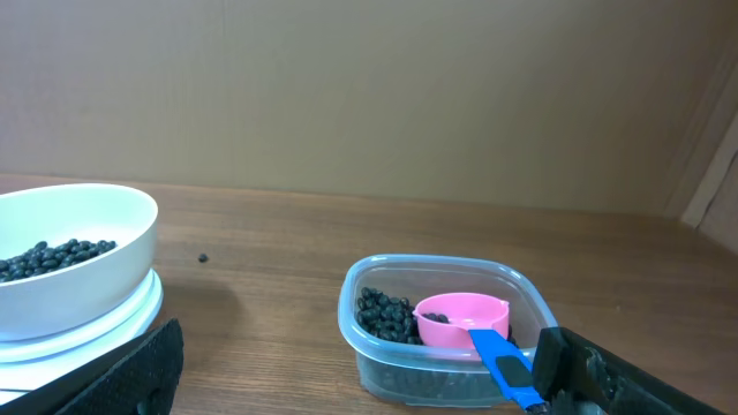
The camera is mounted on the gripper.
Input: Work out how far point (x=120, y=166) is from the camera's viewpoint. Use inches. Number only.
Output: 25
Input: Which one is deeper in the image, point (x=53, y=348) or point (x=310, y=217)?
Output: point (x=310, y=217)
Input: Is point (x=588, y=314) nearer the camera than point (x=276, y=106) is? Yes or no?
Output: yes
